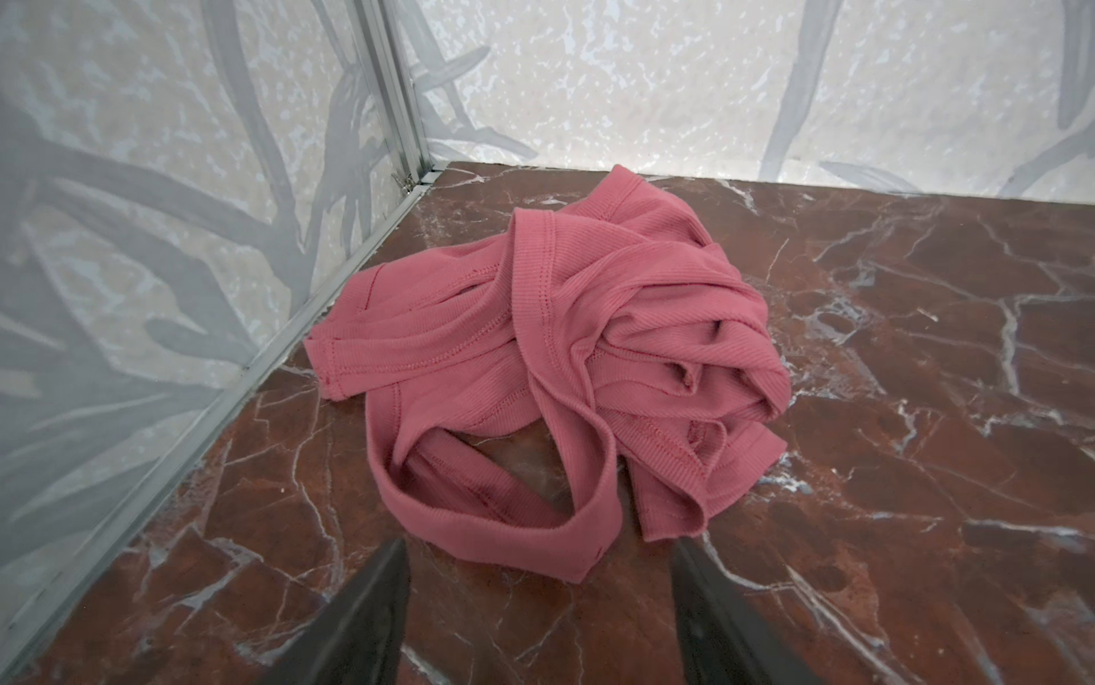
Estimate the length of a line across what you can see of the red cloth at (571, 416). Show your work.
Actual size ≈ 17.0 cm
Endpoints: (497, 236), (618, 530)
Size in pixels = √((618 − 497)² + (530 − 236)²) = 318 px
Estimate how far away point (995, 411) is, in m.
0.198
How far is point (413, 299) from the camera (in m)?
0.240
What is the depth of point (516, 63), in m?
0.380
